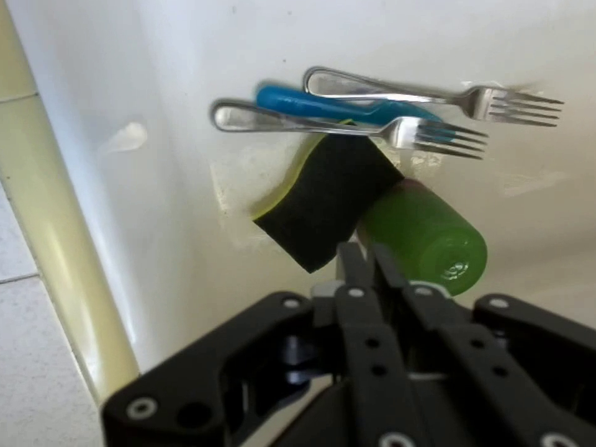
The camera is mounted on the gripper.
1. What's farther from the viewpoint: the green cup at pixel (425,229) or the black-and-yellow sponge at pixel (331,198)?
the black-and-yellow sponge
